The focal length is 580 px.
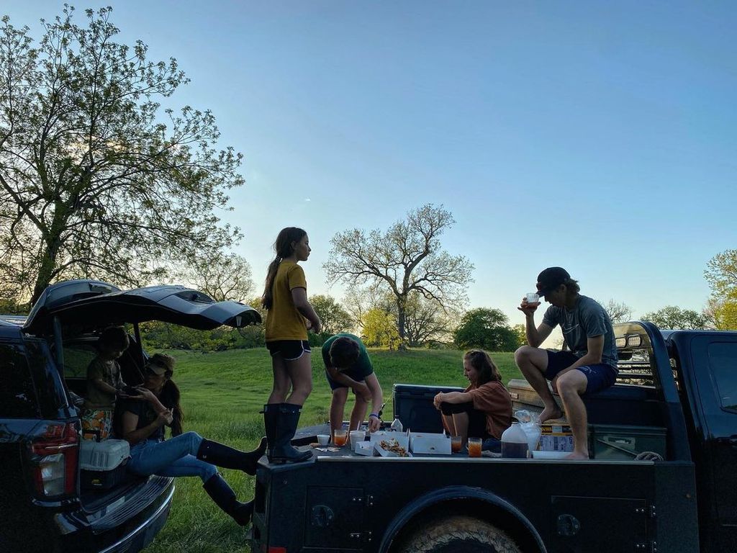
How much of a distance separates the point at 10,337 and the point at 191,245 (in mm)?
12065

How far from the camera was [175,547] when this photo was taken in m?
4.48

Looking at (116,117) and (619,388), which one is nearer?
(619,388)

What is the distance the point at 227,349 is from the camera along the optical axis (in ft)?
152

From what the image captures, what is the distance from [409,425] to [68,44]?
13.8 meters

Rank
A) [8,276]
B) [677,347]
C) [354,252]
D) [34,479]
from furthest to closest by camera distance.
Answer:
[354,252] > [8,276] > [677,347] > [34,479]

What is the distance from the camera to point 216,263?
49.6 feet

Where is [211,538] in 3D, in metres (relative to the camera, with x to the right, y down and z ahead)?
(-1.29, 2.15, 4.78)

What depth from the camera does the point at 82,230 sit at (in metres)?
13.5

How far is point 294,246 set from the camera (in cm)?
455

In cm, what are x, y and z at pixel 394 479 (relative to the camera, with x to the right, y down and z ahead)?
(14, 108, 310)

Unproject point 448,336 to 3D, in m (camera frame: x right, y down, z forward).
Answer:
(6.89, 5.16, 49.84)

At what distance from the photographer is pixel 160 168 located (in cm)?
1443

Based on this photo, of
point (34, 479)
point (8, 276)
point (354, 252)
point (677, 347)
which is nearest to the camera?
point (34, 479)

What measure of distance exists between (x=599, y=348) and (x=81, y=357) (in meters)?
4.13

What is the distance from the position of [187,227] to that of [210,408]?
5004 mm

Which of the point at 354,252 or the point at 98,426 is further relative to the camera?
the point at 354,252

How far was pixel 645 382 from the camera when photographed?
3.94 metres

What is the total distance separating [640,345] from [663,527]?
1.16 m

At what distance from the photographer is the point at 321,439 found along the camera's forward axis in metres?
4.11

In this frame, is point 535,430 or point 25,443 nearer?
point 25,443

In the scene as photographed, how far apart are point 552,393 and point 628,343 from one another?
2.11 feet

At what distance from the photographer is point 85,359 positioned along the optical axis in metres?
4.98
